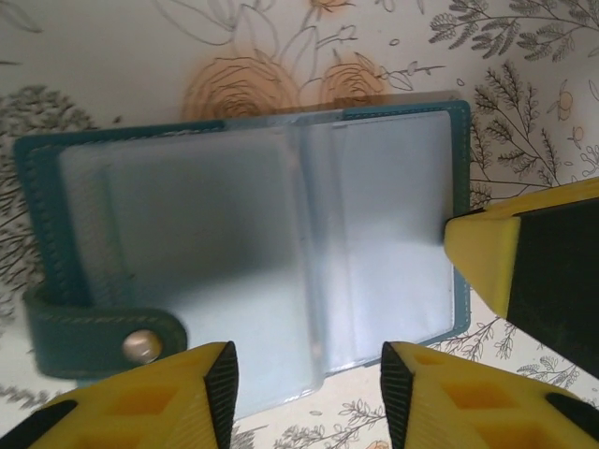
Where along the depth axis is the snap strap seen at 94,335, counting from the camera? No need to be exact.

94 mm

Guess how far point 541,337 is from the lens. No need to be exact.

113 mm

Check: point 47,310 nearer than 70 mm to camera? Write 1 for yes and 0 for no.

0

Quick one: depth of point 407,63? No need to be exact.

141 mm

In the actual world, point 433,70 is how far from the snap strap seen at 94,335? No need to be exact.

150 mm

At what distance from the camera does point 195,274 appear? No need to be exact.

113 mm

